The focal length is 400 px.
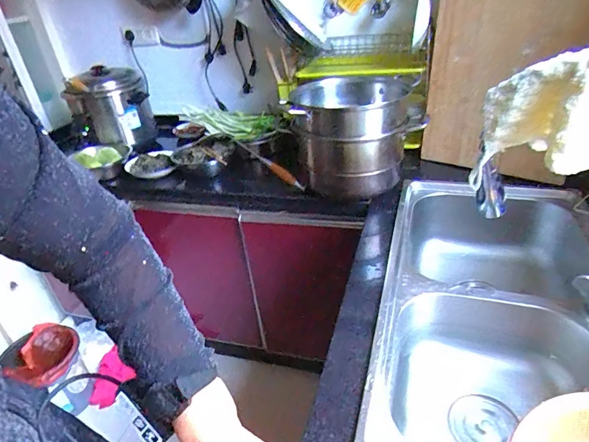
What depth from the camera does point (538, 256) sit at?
3.009 feet

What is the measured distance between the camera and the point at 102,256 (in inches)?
13.12

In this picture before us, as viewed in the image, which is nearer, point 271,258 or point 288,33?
point 288,33

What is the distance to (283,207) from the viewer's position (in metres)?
1.049

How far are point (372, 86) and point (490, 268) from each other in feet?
1.748

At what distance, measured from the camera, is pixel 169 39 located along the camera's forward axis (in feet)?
4.345

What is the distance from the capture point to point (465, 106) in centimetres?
102.9

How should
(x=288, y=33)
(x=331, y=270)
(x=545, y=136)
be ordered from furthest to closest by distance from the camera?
1. (x=331, y=270)
2. (x=288, y=33)
3. (x=545, y=136)

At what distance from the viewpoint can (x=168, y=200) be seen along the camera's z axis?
1.163 m

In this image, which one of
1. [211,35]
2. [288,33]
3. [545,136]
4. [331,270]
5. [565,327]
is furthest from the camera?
[211,35]

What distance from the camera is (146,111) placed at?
1.361 meters

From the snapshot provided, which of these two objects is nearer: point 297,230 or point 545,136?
point 545,136

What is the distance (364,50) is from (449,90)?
264 millimetres

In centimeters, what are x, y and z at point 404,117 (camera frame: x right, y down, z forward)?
(25.7, -24.2, 93.9)

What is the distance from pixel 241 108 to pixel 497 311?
3.464ft

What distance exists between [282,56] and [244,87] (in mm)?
306

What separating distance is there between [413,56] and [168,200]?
2.528 feet

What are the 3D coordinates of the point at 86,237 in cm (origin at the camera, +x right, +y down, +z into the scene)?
(-16.4, 1.3, 31.5)

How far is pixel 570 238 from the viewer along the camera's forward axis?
0.888m

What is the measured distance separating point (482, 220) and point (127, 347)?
35.83 inches

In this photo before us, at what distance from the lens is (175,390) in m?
0.354

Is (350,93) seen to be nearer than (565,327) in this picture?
No

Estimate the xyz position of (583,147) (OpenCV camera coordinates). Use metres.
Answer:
(0.354, -0.090, 0.491)
